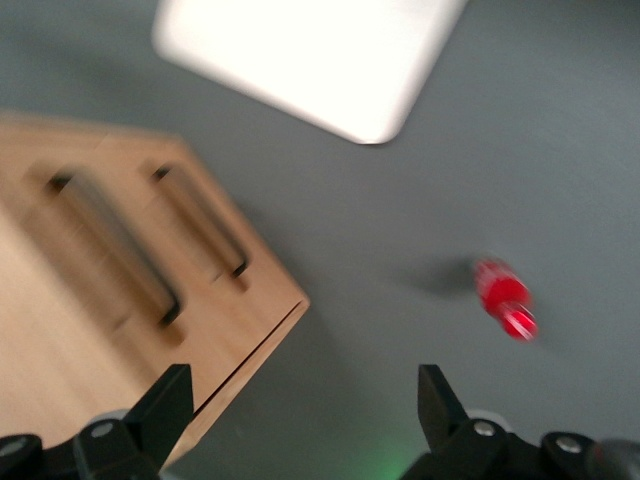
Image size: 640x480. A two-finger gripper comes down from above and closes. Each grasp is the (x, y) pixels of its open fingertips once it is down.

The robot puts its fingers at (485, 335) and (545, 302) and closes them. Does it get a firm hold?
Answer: Yes

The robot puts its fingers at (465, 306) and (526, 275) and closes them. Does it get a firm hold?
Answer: No

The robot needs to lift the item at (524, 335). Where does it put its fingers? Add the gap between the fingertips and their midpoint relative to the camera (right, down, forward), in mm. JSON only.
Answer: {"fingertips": [[479, 312], [549, 315]], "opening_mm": 68, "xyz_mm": [198, 77, 402]}

